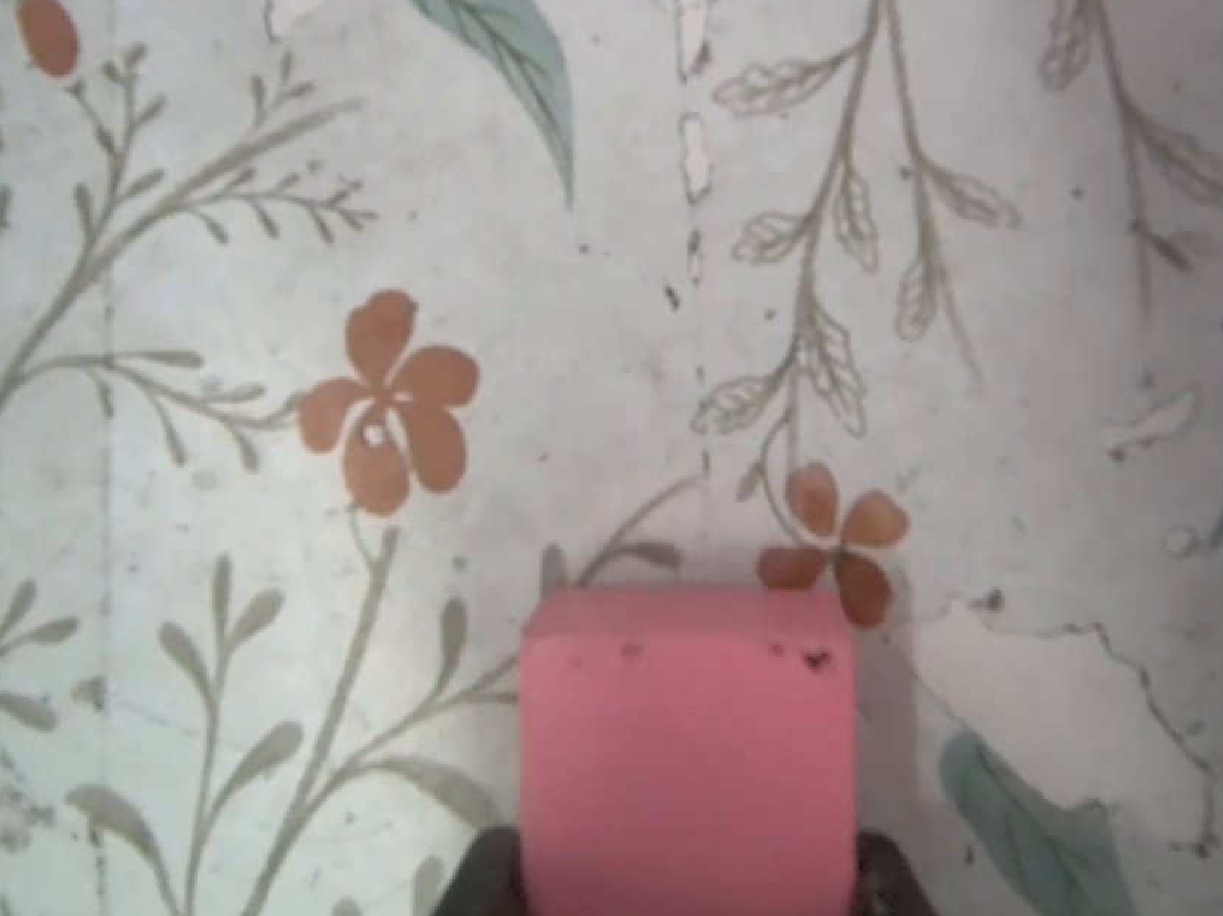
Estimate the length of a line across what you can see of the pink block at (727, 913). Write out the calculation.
Real size ≈ 2.7 cm
Opposite edges: (529, 913), (852, 913)
Size in pixels = 852 - 529 = 323 px
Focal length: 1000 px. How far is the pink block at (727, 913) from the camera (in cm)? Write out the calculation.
Distance from the camera = focal length × real size / size in pixels = 1000 × 2.7 / 323 = 8.4 cm
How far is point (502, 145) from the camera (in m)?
0.100
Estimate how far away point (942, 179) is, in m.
0.098
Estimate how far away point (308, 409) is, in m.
0.102
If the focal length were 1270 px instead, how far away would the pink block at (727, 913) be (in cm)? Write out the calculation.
Distance from the camera = focal length × real size / size in pixels = 1270 × 2.7 / 323 = 10.6 cm
